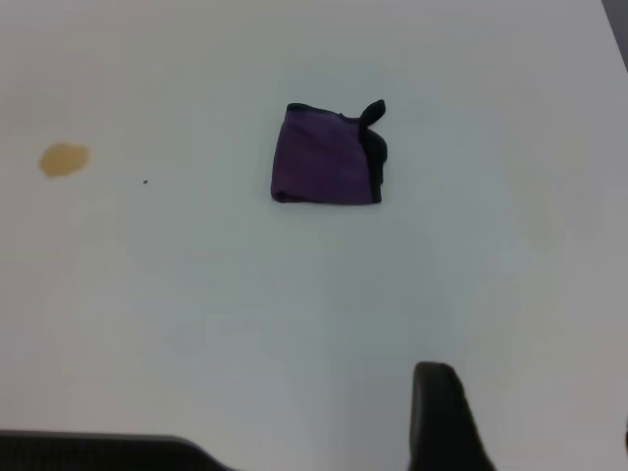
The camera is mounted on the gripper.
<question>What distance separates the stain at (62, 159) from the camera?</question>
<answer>Somewhere near 24.4 in.</answer>
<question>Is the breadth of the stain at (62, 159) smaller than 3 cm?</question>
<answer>no</answer>
